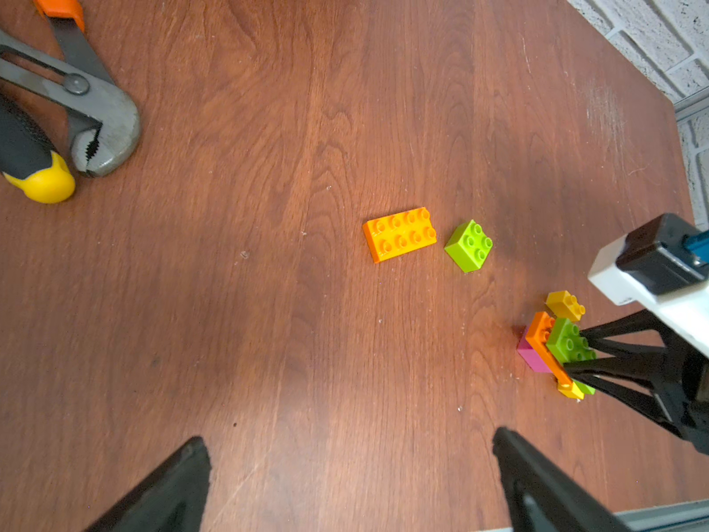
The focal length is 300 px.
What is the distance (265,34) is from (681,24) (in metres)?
0.76

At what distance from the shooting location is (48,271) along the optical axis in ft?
0.53

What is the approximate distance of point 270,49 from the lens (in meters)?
0.24

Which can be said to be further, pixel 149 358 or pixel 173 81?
pixel 173 81

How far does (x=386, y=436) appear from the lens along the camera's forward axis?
22.1 centimetres

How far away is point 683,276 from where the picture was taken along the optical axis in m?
0.17

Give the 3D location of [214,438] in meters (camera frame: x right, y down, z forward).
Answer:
(-0.084, 0.097, 0.177)

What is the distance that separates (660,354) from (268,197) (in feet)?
1.03

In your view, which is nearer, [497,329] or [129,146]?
[129,146]

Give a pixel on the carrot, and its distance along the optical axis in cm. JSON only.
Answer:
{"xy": [553, 346], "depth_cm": 27.5}

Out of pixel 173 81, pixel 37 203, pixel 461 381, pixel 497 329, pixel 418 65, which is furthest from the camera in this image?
pixel 418 65

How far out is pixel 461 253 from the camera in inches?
10.80

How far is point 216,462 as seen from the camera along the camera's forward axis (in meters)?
0.17

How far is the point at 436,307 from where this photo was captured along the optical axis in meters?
0.26

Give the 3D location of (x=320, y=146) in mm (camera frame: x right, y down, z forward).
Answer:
(-28, -91, 247)

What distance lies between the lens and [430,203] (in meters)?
0.28

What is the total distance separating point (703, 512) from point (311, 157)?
664 mm

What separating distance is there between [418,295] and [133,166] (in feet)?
0.72
